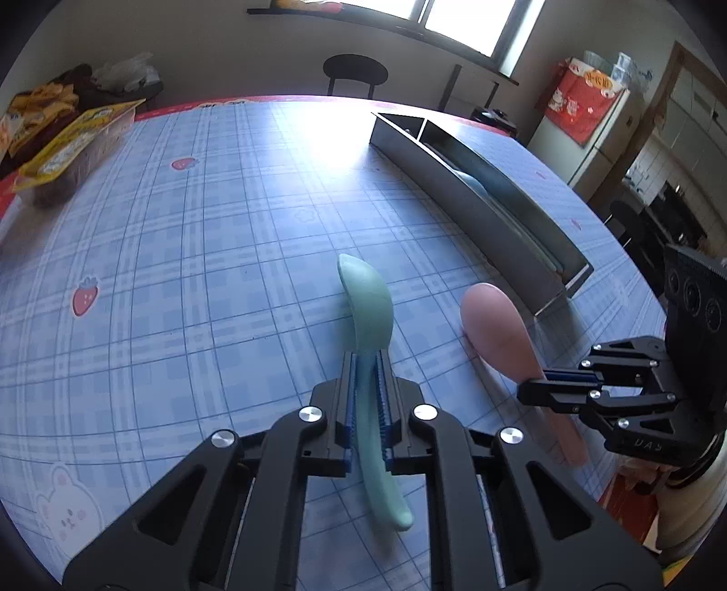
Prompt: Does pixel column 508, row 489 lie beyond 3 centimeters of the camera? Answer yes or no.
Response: Yes

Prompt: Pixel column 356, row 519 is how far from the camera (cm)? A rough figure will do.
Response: 9

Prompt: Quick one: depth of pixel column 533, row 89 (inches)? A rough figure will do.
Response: 50

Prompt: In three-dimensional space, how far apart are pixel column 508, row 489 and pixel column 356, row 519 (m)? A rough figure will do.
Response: 0.08

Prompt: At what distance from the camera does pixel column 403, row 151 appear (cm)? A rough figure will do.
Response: 27

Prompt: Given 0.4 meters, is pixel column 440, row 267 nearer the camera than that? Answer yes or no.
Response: Yes

